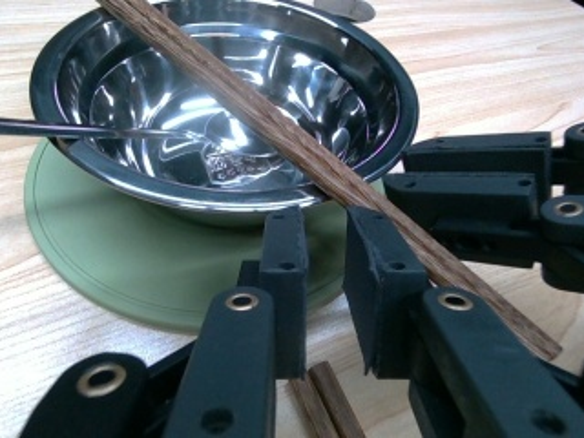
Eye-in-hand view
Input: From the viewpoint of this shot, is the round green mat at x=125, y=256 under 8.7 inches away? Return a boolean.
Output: true
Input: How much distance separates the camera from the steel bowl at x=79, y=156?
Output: 4.3 inches
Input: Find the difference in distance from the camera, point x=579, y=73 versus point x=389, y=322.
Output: 9.1 inches
